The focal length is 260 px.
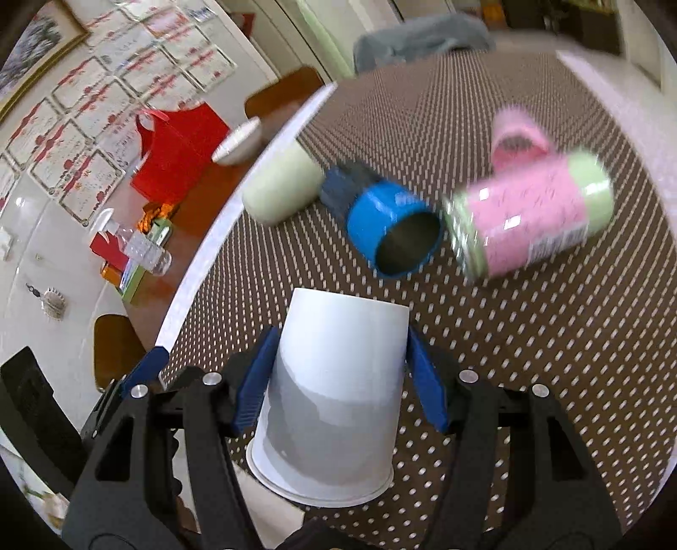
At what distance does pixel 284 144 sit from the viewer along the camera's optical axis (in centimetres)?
51.5

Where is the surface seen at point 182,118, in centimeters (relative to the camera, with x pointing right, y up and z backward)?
(-56.6, 51.8, -71.2)

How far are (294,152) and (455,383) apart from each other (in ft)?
0.936

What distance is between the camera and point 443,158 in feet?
0.869

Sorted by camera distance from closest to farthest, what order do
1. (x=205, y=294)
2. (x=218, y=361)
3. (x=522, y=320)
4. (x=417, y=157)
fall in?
(x=522, y=320)
(x=218, y=361)
(x=417, y=157)
(x=205, y=294)

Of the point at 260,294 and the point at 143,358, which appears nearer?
the point at 143,358

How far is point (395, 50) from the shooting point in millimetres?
643

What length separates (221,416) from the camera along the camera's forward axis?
60 millimetres

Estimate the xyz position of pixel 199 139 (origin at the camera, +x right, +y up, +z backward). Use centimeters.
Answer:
(-52.0, 45.2, -79.0)

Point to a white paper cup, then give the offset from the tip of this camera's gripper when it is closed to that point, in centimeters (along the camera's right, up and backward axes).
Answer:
(334, 392), offset (-0.3, -0.9, 4.6)

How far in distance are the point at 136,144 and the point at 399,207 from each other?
1122 mm

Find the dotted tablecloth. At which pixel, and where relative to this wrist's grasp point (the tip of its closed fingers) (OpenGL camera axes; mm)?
(529, 359), offset (125, -28, -2)

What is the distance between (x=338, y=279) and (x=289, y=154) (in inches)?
6.31

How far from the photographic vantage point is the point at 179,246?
53.6 centimetres

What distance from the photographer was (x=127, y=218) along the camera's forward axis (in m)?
0.763

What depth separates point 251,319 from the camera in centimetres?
27.4

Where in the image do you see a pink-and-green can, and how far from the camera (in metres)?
(533, 224), 0.125 metres

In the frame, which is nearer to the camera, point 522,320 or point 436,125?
point 522,320

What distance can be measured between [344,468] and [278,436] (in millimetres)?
28

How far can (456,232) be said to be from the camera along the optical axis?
0.467 feet
